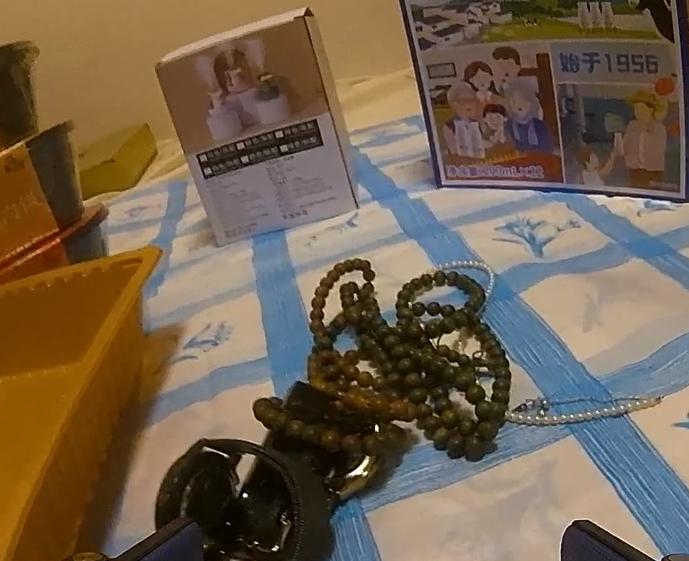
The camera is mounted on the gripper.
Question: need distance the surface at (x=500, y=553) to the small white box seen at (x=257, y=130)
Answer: 0.388 meters.

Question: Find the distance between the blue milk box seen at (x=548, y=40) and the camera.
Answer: 0.377 meters.

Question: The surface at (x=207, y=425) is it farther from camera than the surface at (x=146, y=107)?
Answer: No.

